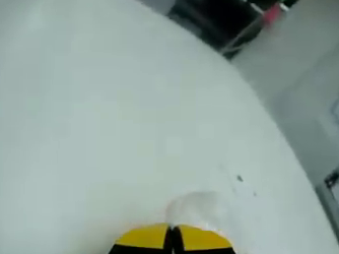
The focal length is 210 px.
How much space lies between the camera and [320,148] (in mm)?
877

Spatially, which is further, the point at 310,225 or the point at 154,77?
the point at 310,225

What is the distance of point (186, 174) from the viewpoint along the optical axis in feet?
0.626

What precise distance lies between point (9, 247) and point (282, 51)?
2549 mm

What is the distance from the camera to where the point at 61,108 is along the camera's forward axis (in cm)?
13.7

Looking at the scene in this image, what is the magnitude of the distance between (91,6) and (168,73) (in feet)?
0.530

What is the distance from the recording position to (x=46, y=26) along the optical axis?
6.90 inches

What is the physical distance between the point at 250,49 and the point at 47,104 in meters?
2.545

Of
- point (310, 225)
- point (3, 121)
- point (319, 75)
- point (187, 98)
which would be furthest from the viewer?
point (319, 75)

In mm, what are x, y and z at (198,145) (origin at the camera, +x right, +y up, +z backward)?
(32, -21, -238)

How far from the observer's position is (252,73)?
2275 millimetres

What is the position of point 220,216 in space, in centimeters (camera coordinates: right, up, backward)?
(4.7, -8.3, -18.3)

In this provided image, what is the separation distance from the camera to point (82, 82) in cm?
16.8

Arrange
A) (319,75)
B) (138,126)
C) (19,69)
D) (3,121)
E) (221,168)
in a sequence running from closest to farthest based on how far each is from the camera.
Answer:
(3,121), (19,69), (138,126), (221,168), (319,75)

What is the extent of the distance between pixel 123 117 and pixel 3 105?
0.099 m

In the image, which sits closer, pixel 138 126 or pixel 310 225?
pixel 138 126

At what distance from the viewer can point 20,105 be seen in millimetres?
113

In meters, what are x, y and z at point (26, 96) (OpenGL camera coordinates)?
(-0.096, 0.021, -0.120)

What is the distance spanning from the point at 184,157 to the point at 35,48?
170 mm

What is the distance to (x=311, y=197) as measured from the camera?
549mm

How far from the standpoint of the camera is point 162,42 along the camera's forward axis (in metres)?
0.383

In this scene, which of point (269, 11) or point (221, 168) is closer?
point (221, 168)

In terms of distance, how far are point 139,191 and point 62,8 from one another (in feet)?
0.770
